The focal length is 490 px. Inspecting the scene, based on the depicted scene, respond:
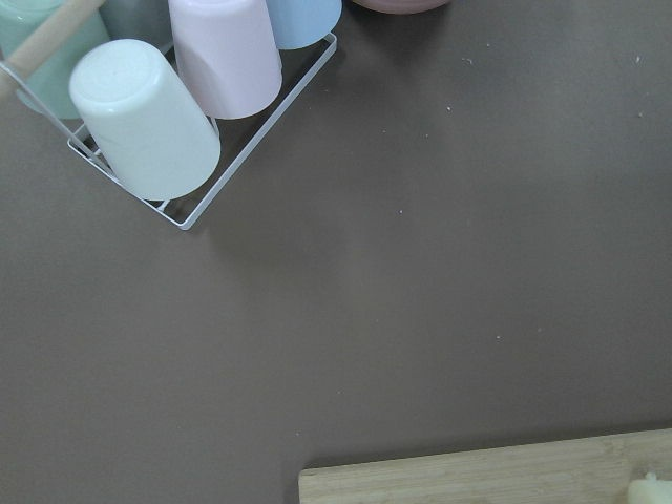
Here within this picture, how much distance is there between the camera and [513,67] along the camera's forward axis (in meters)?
0.463

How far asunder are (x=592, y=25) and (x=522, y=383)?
1.156 ft

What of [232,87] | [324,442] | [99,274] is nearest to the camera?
[232,87]

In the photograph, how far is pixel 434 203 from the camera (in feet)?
1.414

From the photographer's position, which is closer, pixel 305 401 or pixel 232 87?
pixel 232 87

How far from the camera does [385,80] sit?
17.99 inches

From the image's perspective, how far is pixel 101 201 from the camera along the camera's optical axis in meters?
0.424

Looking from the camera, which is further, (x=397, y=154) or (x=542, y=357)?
(x=397, y=154)

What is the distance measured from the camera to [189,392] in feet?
1.280

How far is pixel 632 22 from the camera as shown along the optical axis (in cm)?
47.7

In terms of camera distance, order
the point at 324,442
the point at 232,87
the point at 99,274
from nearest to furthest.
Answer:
the point at 232,87, the point at 324,442, the point at 99,274

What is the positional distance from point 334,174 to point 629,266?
0.269 metres

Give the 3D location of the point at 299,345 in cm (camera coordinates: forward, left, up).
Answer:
(40.1, 3.0, -7.5)

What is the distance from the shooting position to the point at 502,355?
0.403 meters

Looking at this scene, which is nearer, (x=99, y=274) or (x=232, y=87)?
(x=232, y=87)

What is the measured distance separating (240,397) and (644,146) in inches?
16.61

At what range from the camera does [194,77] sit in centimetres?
32.5

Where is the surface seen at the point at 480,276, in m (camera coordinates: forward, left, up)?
(0.417, -0.123, -0.019)

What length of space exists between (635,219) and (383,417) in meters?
0.282

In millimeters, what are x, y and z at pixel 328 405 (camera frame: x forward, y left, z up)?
(390, 7, -121)

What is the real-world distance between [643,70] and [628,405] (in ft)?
1.024

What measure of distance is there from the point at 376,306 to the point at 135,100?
23.8 cm

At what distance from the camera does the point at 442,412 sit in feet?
1.283
